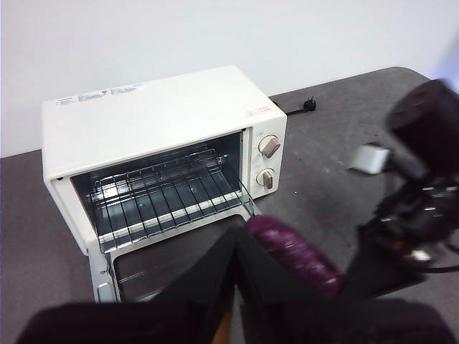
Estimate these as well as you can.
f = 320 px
Question: How do I reposition the tool tip sideways and up or down so it's aimed at the eggplant? Answer in cm. Number only. Count right and down as positive.
Answer: (4.2, 6.7)

Question: does the gripper need to shift right to line up with the oven
Answer: no

Question: Along the tool's pointing axis, how far past the tip is the oven? Answer in cm. Number only.
Answer: 41.5

Question: How far should the end effector advance along its axis to be level with the eggplant? Answer in cm. Number only.
Answer: 9.4

